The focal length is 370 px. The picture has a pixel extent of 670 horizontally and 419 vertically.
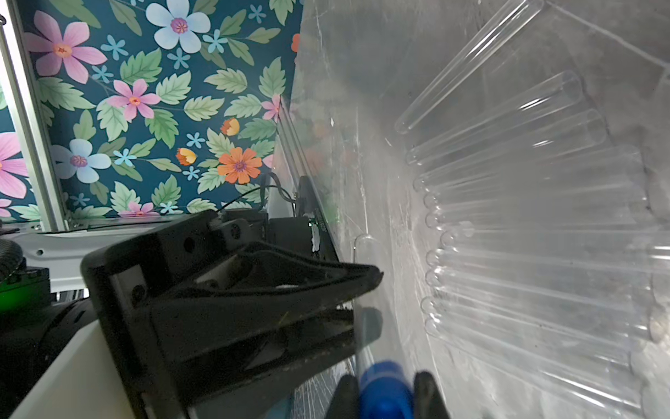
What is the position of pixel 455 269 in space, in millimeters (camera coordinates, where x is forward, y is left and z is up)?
(254, -86, -39)

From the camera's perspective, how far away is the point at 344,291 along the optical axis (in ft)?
0.553

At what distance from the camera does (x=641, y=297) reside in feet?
0.466

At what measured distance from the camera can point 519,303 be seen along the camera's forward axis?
7.95 inches

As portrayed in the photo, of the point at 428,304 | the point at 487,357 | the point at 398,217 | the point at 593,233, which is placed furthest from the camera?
the point at 398,217

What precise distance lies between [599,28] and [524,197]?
8.4 centimetres

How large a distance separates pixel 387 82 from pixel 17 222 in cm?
79.1

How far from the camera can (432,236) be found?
0.905 ft

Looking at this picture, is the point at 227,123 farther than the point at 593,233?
Yes

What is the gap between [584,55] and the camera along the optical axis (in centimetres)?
15.8

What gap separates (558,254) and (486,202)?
5.4 centimetres

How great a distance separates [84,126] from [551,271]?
0.770 m

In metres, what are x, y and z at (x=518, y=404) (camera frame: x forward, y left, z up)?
(0.208, -0.105, -0.104)

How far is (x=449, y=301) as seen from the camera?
10.25 inches

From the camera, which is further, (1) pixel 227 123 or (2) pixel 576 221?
(1) pixel 227 123

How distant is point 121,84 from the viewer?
26.10 inches

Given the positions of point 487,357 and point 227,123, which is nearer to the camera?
point 487,357

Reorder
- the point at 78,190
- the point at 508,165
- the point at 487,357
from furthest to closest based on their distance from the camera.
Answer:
the point at 78,190 → the point at 487,357 → the point at 508,165

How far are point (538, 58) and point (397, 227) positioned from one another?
176 millimetres

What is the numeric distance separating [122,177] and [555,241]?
2.641 feet

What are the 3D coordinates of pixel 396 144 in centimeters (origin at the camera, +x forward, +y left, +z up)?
(32.0, -5.6, 5.4)

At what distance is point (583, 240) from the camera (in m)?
0.164

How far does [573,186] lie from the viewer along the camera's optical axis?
167 millimetres
